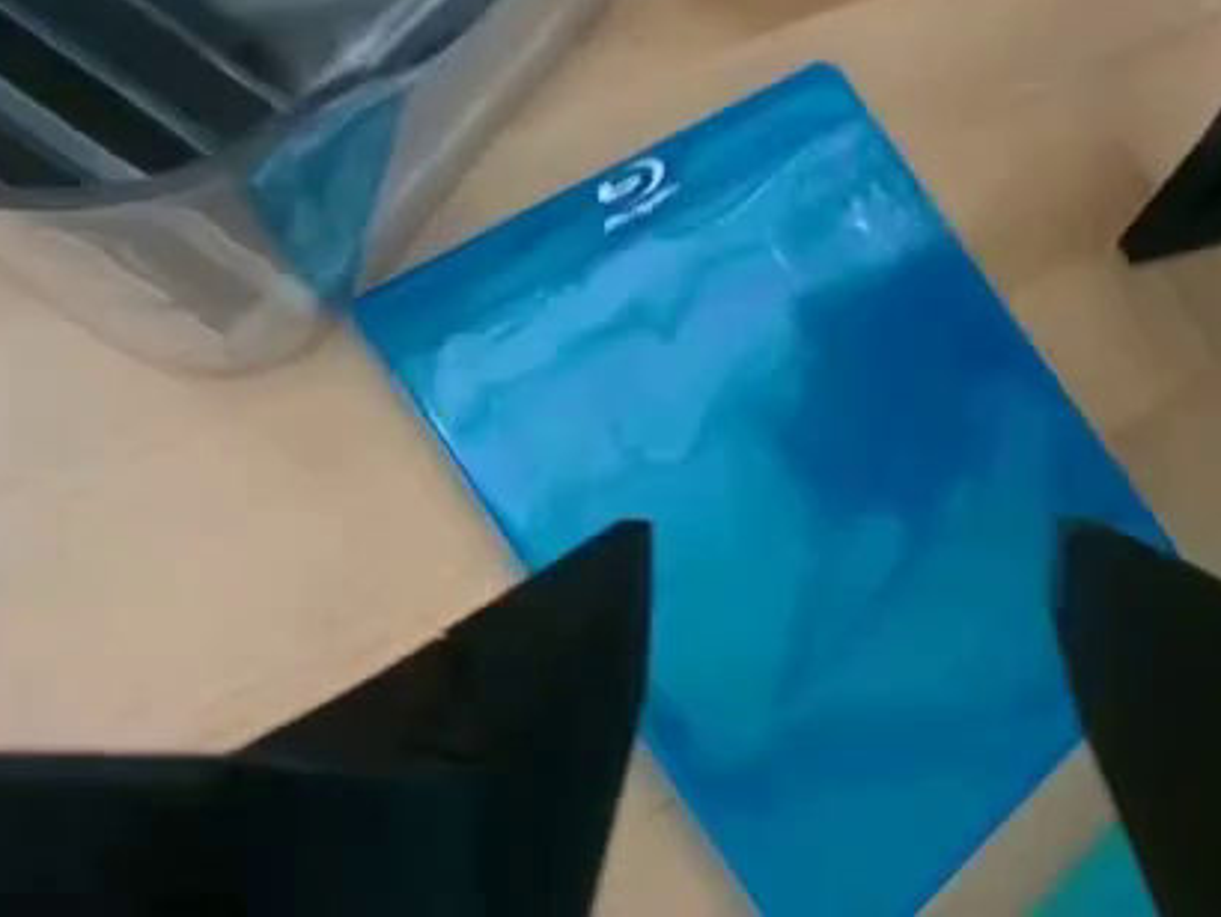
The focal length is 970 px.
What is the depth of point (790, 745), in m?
0.221
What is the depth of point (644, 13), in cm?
26.3
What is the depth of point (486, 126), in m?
0.236
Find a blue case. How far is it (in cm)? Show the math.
Position in the image: (769, 489)
Endpoints: (589, 178), (1018, 804)
Span in pixels = sqrt((1018 - 589)**2 + (804 - 178)**2) = 759 px
Real span ~ 18.8 cm
Depth = focal length * real span / span in pixels = 970 * 18.8 / 759 = 24.0 cm
